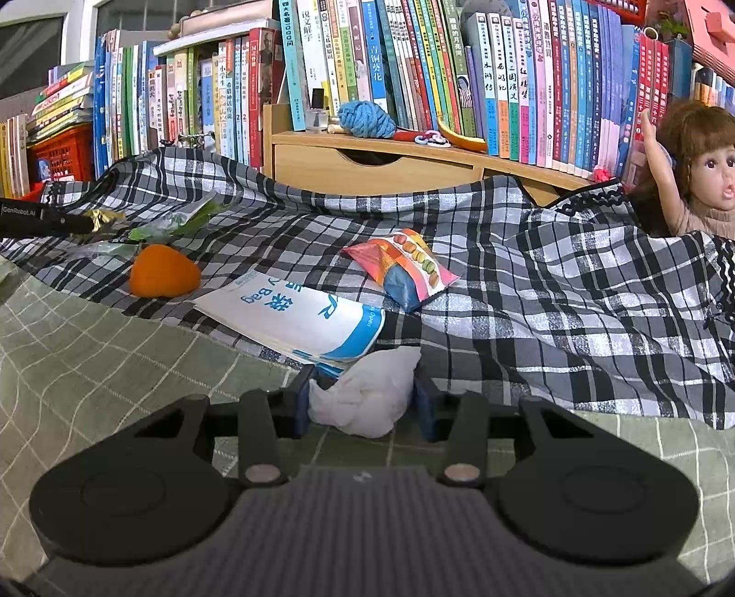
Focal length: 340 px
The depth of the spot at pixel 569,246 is twenty-nine centimetres.
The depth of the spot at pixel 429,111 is thirty-eight centimetres.
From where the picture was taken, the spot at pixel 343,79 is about thirty-seven centimetres away.
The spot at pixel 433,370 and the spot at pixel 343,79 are thirty-seven centimetres apart.
